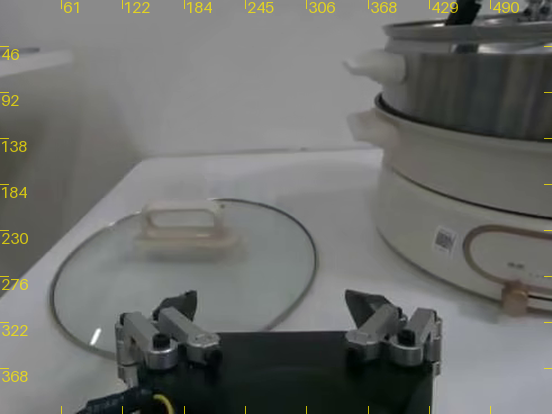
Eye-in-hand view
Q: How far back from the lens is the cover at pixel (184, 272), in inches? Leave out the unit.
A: 15.4
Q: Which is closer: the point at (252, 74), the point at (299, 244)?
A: point at (299, 244)
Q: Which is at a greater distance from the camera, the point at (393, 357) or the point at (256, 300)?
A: point at (256, 300)
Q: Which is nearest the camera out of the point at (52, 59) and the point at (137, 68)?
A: point at (52, 59)
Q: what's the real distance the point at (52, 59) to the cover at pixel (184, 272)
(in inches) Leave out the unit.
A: 15.8
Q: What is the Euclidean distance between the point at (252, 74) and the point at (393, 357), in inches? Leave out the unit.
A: 23.7
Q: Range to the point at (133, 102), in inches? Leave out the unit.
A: 27.2
